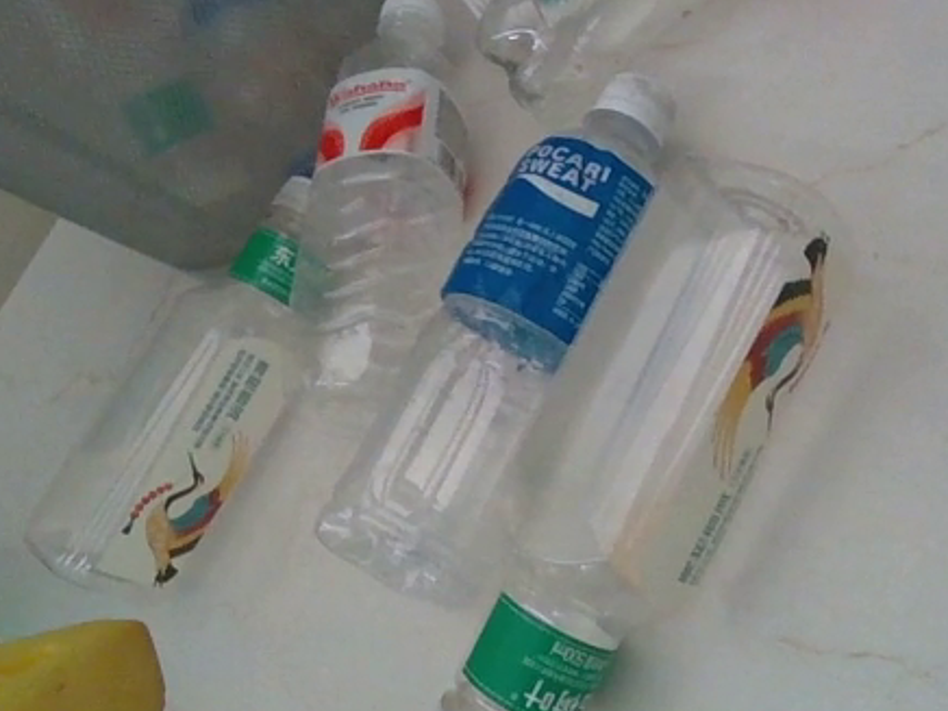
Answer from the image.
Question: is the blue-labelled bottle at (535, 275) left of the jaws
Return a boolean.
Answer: true

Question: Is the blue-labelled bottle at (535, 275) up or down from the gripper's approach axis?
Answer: It's down in the gripper's frame.

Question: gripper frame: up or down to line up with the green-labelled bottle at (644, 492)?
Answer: You'd move down.

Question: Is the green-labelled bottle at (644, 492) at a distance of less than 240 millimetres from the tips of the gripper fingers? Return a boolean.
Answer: true

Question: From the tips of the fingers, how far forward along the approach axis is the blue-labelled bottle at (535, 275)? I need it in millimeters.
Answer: Something like 201 millimetres.

